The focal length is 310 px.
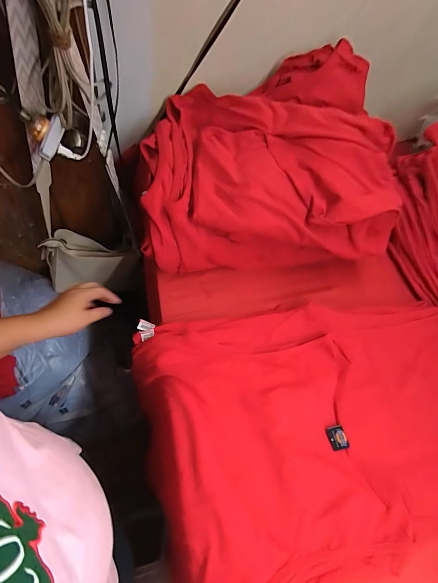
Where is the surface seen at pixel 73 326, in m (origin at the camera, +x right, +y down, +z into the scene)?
(-0.253, 0.064, 0.501)

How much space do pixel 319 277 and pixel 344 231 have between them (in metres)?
0.136

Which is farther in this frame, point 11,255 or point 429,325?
point 11,255

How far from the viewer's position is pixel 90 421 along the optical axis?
40.30 inches

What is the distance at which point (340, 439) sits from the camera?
552mm

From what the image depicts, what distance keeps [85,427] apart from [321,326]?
902 millimetres

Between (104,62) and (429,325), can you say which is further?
(429,325)

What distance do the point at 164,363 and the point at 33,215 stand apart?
0.523 m

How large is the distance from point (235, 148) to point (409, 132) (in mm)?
555

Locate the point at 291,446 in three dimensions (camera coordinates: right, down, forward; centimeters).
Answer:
(13.0, 28.6, 53.2)

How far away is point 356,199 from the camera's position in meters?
0.601

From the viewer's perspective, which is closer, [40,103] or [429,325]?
[40,103]

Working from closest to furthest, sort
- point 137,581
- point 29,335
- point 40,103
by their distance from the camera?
point 29,335 → point 40,103 → point 137,581

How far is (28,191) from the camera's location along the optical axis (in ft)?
2.288

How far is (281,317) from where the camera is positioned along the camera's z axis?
0.648 meters

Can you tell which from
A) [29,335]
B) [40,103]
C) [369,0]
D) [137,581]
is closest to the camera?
[29,335]

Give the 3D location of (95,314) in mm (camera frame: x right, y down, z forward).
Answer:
(-225, 46, 535)

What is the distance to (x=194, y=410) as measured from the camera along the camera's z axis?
53.7 cm

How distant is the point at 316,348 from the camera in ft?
2.053

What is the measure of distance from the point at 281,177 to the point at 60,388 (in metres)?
0.872

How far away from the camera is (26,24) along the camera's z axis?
0.463m

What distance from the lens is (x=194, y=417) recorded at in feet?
1.747

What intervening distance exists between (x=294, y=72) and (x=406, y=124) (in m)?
0.385
